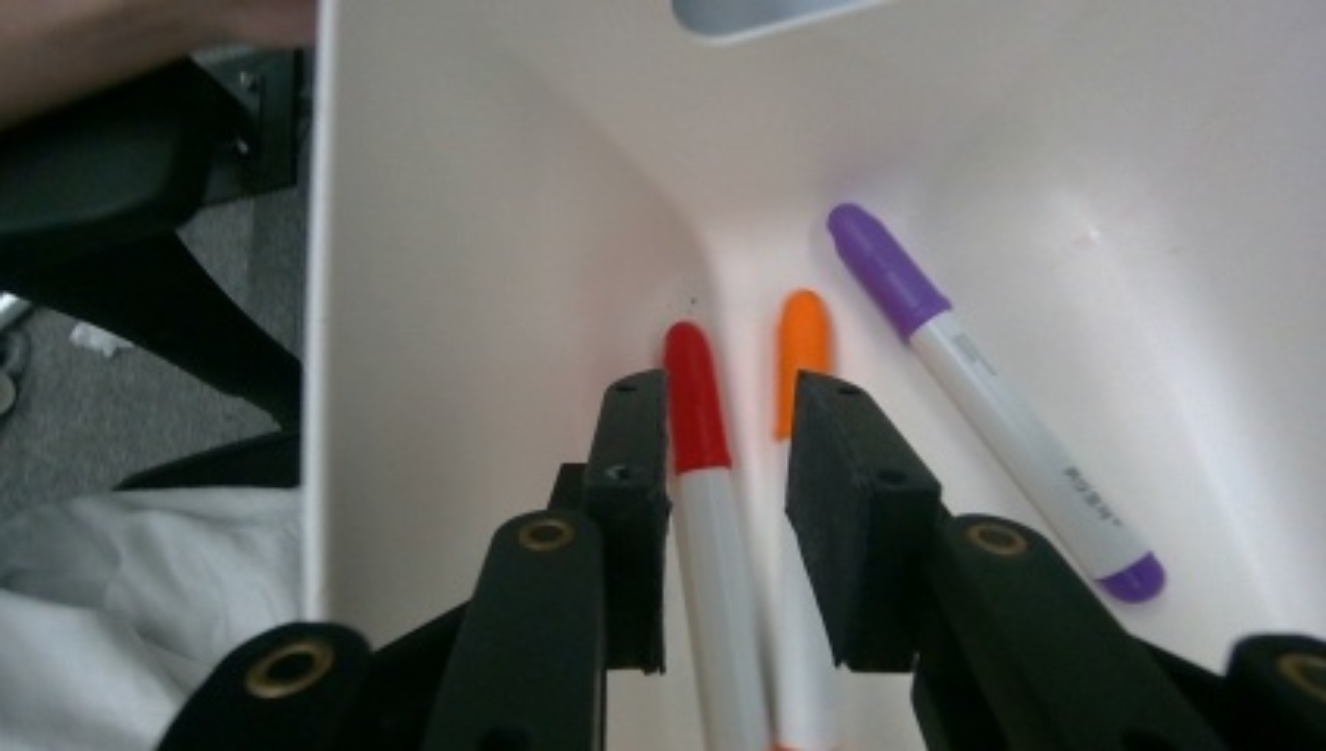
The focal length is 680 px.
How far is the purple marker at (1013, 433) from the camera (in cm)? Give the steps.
True size ≈ 13.5 cm
Edges: (833, 210), (1148, 599)
Size in pixels = √((1148 - 833)² + (599 - 210)²) = 501 px
Depth = focal length · true size / size in pixels = 680 · 13.5 / 501 = 18.3 cm
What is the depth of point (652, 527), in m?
0.073
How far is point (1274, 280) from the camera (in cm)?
16.5
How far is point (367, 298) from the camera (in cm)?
8.7
